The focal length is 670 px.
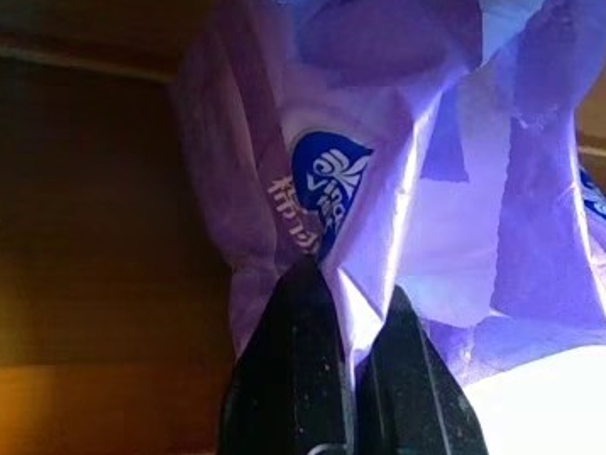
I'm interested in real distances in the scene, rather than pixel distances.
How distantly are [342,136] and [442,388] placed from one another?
0.148 feet

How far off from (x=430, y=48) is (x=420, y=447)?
0.208 ft

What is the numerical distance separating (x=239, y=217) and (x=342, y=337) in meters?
0.057

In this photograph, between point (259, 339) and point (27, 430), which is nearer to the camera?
point (259, 339)

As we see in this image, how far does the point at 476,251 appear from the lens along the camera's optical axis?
122 millimetres

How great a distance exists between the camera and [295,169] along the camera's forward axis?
0.370 feet

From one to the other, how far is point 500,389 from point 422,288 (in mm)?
22

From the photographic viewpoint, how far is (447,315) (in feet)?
0.376

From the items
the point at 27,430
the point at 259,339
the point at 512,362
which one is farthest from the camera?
the point at 27,430

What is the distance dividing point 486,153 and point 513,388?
41 millimetres

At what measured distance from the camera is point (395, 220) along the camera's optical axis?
89 mm

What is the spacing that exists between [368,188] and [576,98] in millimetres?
52

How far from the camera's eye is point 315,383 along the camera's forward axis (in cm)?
7.2

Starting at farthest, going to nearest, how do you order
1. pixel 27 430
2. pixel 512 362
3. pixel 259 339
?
pixel 27 430
pixel 512 362
pixel 259 339

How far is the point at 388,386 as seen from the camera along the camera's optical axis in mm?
75

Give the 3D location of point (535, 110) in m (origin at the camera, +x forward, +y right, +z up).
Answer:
(0.119, 0.041, 0.021)

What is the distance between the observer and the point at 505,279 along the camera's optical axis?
0.398 ft

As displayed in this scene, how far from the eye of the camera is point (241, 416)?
0.073 metres

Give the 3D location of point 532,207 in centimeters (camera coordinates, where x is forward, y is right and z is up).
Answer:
(12.0, 4.1, 0.4)

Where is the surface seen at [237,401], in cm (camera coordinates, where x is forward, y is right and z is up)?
(7.5, -0.7, -2.0)

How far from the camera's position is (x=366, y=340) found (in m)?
0.079

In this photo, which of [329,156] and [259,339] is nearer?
[259,339]
